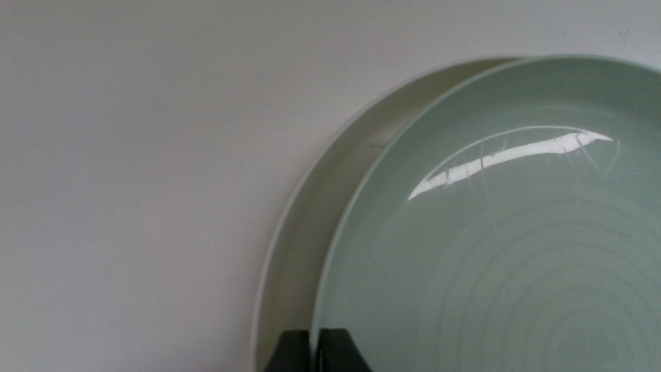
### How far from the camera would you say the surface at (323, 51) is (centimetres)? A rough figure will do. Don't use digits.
Fifteen centimetres

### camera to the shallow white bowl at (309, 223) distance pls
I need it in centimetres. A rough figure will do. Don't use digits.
Fifteen centimetres

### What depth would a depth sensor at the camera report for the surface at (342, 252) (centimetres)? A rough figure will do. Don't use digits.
Fourteen centimetres

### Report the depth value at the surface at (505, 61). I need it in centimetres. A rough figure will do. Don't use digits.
Sixteen centimetres

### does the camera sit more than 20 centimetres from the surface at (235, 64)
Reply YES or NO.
NO

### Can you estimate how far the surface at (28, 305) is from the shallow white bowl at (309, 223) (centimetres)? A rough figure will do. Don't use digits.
Nine centimetres

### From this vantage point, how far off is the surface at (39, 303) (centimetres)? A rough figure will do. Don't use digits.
Fourteen centimetres

